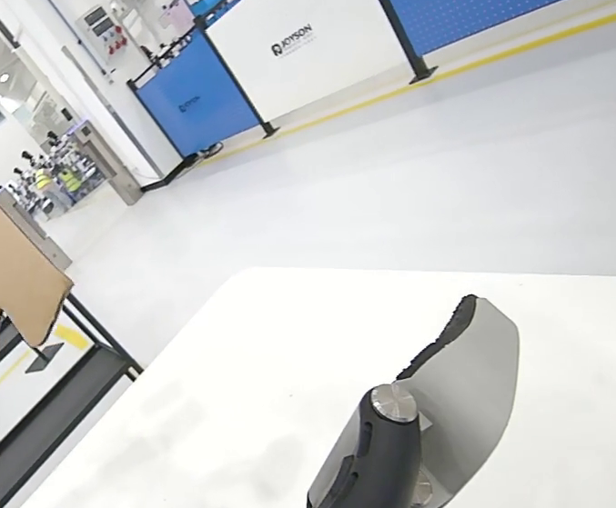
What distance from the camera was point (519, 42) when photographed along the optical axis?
2.563 metres

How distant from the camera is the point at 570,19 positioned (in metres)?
2.406

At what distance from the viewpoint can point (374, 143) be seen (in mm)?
2623

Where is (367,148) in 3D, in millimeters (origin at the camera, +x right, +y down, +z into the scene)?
(288, -565, 2620)

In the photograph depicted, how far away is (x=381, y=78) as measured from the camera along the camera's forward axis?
3.288m

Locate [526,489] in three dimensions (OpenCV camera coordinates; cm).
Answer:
(13.4, 14.9, 30.6)

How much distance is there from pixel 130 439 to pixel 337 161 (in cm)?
236.2

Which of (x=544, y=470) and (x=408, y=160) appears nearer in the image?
(x=544, y=470)

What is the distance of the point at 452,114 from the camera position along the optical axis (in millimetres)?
2376

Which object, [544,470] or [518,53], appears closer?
[544,470]

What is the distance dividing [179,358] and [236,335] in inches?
3.89

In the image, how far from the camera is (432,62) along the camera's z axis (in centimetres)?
293.5

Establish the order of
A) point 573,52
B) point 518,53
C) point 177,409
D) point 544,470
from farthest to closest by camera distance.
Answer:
point 518,53 > point 573,52 > point 177,409 > point 544,470

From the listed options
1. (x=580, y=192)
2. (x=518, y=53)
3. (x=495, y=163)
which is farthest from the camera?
(x=518, y=53)

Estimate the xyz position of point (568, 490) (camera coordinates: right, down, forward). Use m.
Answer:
(0.153, 0.142, 0.295)

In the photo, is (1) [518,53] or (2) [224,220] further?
(2) [224,220]

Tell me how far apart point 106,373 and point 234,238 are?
4.669ft

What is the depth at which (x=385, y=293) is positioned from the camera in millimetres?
524

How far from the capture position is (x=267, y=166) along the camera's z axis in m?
3.345

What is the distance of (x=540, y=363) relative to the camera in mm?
373

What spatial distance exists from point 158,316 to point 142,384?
1866 mm

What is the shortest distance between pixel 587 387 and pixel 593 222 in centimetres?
125.7

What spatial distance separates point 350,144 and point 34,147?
3.802m
